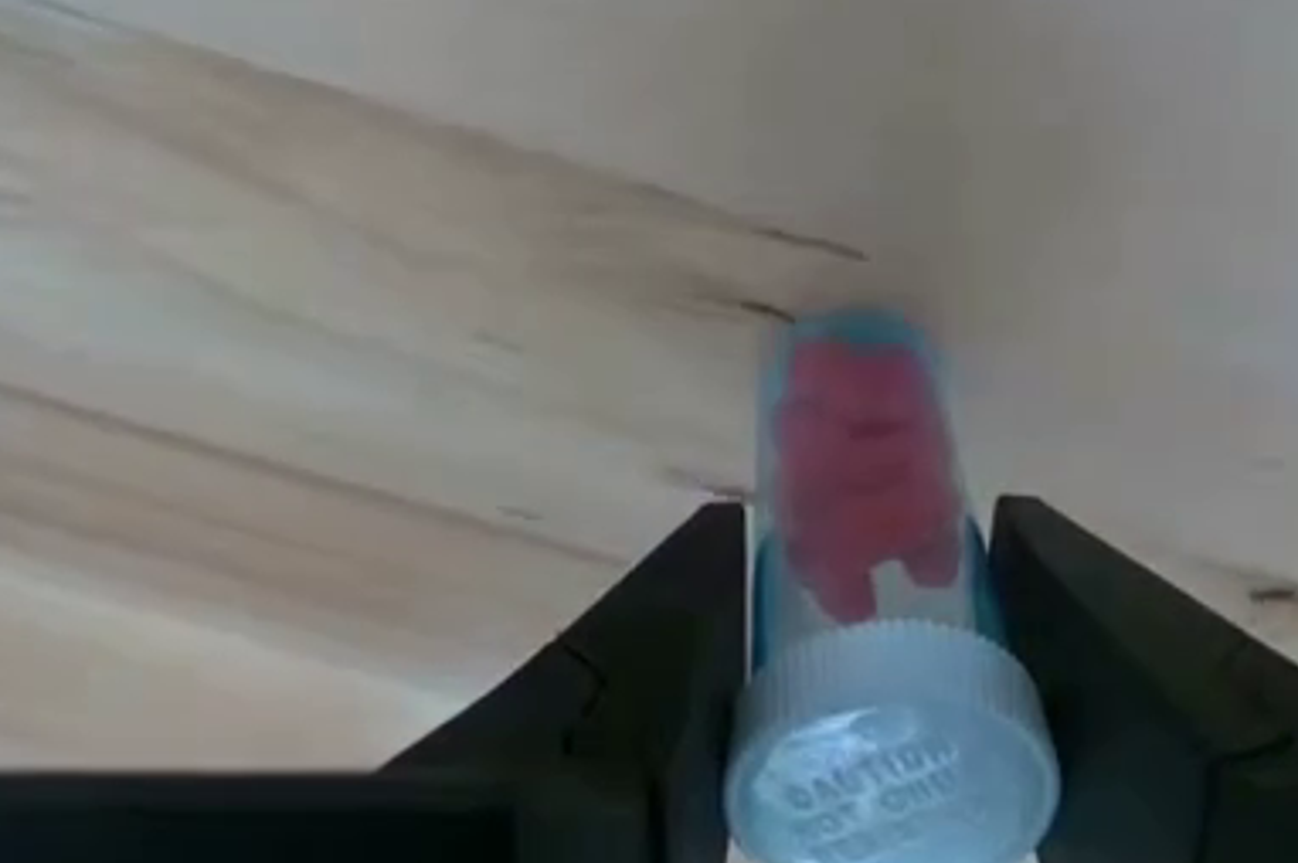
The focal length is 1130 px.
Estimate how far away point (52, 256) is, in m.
0.15
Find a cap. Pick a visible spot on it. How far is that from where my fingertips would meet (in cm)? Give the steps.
Where the fingertips would meet: pixel (843, 546), depth ≈ 10.9 cm
Cap: pixel (895, 762), depth ≈ 7.9 cm
Ahead = object depth − fingertip depth = 7.9 − 10.9 = -3.0 cm
Right of the fingertips ≈ 0.1 cm
Down from the fingertips ≈ 1.0 cm
Total distance = √(ahead² + right² + down²) = √((-3.0)² + 0.1² + 1.0²) = 3.2 cm
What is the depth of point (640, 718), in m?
0.07
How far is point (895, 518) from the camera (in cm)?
10.1
